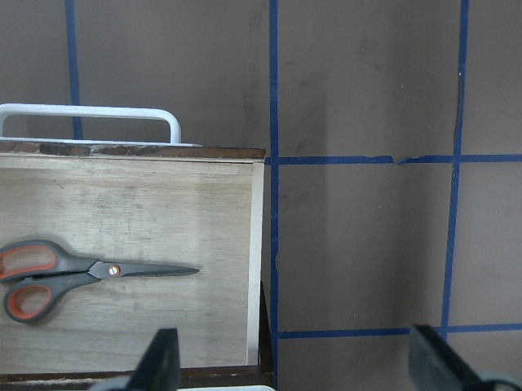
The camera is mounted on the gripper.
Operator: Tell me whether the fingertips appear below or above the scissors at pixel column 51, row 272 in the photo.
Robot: below
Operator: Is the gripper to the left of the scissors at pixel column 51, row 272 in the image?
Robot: no
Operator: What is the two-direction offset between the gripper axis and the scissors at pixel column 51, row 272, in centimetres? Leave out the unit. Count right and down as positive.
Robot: (-21, 3)
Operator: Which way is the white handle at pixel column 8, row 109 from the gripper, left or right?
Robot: left
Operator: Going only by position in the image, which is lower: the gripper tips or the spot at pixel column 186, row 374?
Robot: the spot at pixel column 186, row 374
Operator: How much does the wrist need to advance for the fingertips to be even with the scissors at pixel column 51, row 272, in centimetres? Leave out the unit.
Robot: 20
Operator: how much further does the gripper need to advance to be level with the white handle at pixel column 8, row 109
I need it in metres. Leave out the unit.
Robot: 0.18
